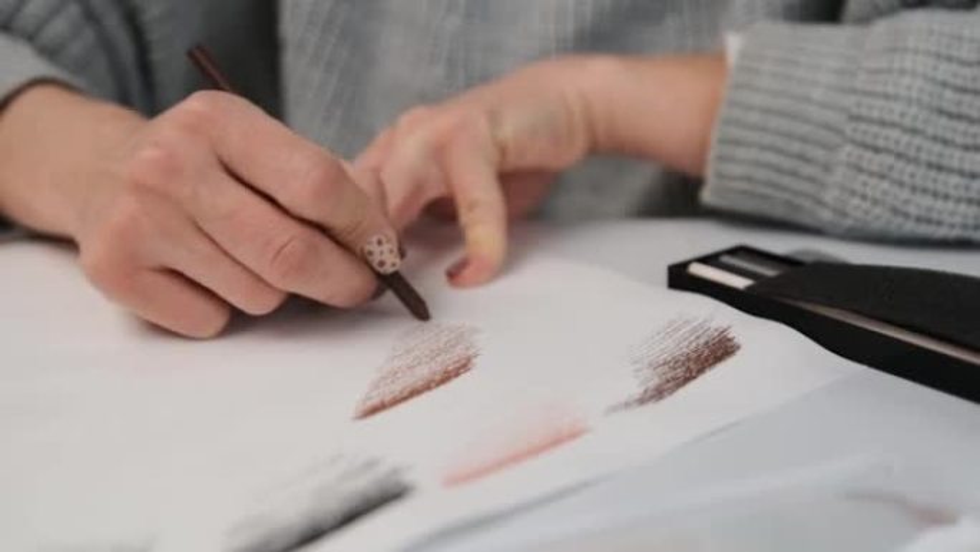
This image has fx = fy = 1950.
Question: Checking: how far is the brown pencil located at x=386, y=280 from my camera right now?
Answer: 655 mm.

